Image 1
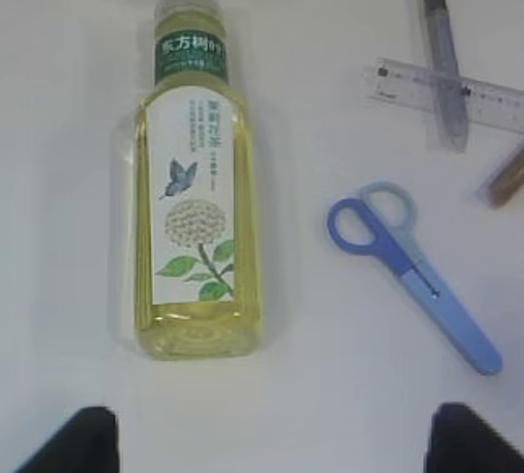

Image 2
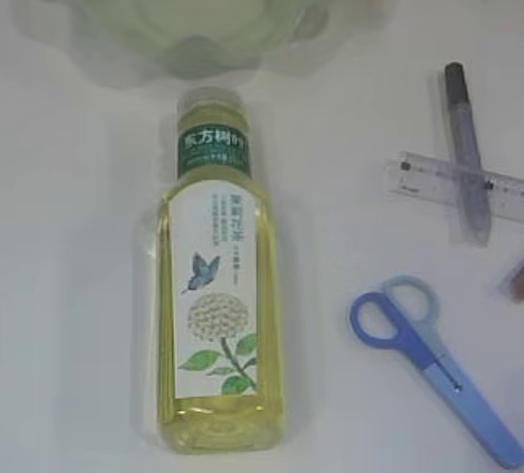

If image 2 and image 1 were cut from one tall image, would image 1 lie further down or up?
down
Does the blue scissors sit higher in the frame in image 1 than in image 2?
yes
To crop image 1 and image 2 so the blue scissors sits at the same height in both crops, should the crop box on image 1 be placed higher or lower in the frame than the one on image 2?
higher
